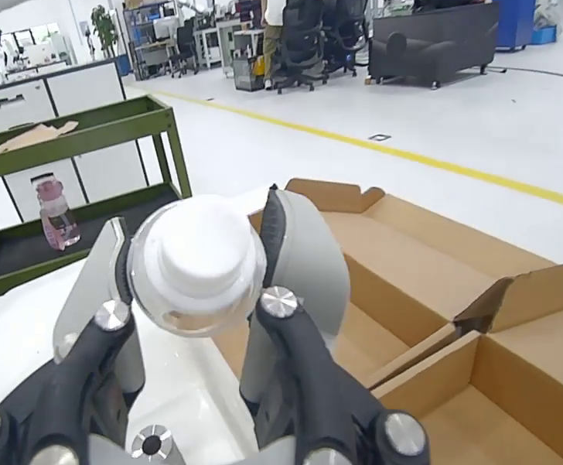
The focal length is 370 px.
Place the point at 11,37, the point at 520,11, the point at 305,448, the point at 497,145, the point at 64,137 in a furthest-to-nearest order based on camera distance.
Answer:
the point at 11,37, the point at 520,11, the point at 497,145, the point at 64,137, the point at 305,448

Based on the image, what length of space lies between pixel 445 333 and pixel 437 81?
343.1 centimetres

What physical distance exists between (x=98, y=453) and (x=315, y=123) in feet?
9.834

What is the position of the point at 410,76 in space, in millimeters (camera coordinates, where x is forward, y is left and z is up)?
(3423, -1110, 1377)

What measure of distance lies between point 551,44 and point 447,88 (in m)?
1.802

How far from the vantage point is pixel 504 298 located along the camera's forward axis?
1.181 ft

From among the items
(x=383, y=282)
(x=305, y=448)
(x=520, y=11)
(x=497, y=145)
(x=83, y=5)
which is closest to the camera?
(x=305, y=448)

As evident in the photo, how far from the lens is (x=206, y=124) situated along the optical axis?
326.7 cm

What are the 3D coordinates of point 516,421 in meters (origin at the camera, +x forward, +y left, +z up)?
(0.357, -0.205, -0.165)

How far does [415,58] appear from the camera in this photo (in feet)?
10.855

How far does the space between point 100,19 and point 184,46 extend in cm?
131.6

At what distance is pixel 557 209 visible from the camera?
1.668 meters

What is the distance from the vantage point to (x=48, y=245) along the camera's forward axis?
1040 mm

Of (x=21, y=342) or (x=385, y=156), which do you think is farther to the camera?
(x=385, y=156)

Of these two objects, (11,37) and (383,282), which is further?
(11,37)

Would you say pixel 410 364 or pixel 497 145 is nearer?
pixel 410 364

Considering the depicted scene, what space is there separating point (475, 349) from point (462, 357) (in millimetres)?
18

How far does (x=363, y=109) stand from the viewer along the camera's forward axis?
307.9 centimetres

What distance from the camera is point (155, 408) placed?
38.7 centimetres

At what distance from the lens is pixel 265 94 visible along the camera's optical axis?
3.900 meters

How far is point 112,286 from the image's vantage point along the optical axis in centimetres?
9.4

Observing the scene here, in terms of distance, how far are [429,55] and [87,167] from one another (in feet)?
9.432

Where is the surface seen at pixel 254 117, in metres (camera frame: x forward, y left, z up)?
(3.231, 0.255, 1.007)
